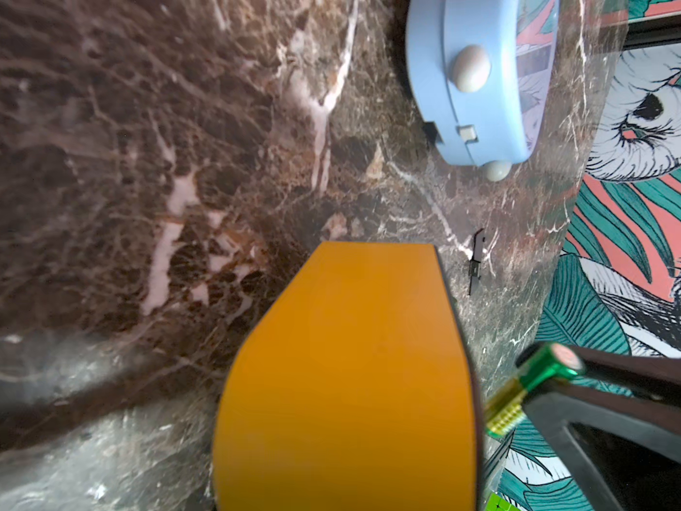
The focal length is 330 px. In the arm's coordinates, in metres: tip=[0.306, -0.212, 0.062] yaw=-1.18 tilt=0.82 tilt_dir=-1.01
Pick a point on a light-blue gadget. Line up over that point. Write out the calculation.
Light-blue gadget: pixel (478, 45)
Spot straight below the gripper: (240, 389)
Gap right in the picture ≈ 0.079 m
Gap up in the picture ≈ 0.115 m
Picture right, in the arm's axes = (cos(yaw), sin(yaw)) = (cos(-1.18), sin(-1.18)) = (0.381, -0.925)
Picture up, in the arm's axes = (-sin(yaw), cos(yaw)) = (0.925, 0.381)
Move = gap right × picture right + gap up × picture up = 0.079 × (0.381, -0.925) + 0.115 × (0.925, 0.381) = (0.136, -0.029) m
New position = tip + move = (0.306, -0.212) + (0.136, -0.029) = (0.442, -0.241) m
Distance to move = √(0.136² + (-0.029)²) = 0.139 m
Lined up before the move (within 0.02 m)? 0.139 ≥ 0.02, so no
